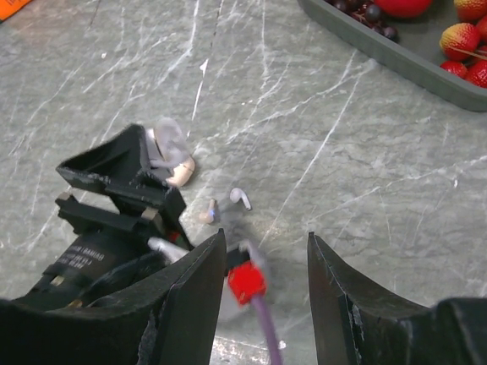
Input: Which way, and how far, should the hand shift sideways to be centered on the loose white earbud near (236, 195), in m?
Output: Left by 0.045 meters.
Input: Give me the fingertip distance to the beige earbud near (208, 211). Measure in m.
Output: 0.269 meters.
Input: By how much should the gripper move forward to bring its tips level with the loose white earbud near (236, 195), in m?
Output: 0.183 meters.
